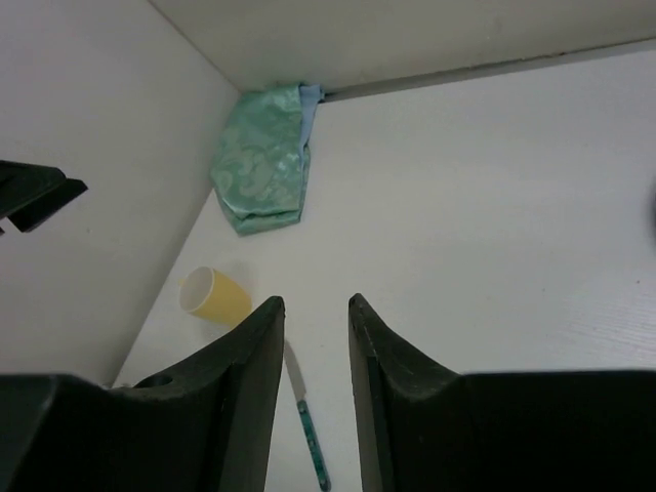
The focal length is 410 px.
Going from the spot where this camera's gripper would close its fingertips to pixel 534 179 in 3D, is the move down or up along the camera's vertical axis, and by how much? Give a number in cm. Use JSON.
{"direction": "up", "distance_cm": 10.7}

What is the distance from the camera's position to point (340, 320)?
57.7 cm

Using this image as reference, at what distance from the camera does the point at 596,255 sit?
0.431 m

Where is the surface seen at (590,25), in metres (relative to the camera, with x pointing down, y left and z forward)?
(-0.308, -0.359, 0.550)

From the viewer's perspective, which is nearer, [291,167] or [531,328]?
[531,328]

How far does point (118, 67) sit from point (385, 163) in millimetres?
561

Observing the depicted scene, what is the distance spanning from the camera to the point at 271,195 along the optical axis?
761 mm

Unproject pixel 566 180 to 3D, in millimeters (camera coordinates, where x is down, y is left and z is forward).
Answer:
(-82, -285, 485)

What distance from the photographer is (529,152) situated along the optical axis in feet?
1.731

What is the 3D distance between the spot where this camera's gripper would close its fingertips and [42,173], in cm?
32.2

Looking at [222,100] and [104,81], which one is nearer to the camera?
[104,81]

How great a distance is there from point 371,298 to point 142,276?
1.820 ft

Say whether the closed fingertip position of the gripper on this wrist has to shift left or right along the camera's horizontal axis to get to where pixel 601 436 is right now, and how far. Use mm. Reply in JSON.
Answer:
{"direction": "right", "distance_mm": 26}

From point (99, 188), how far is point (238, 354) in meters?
0.830

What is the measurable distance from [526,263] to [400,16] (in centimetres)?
44.7

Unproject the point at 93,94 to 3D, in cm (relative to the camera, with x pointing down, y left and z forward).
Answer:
(-29.1, 44.5, 75.5)

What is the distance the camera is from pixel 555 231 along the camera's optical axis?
46.7 centimetres

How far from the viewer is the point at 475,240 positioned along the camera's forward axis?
0.518 meters

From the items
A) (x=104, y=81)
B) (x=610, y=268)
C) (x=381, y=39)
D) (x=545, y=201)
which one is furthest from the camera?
(x=104, y=81)

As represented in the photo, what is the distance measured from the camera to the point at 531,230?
1.583 ft

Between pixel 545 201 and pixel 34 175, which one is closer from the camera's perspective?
pixel 34 175

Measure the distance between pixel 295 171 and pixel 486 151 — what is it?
349mm

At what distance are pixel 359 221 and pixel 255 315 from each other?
1.738 ft

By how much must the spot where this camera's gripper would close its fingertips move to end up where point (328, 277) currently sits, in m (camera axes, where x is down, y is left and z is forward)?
(0.024, -0.003, 0.476)

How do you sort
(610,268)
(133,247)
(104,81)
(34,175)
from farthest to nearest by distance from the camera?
(133,247) → (104,81) → (610,268) → (34,175)

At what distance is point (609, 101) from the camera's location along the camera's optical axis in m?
0.502

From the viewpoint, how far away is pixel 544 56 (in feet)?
1.991
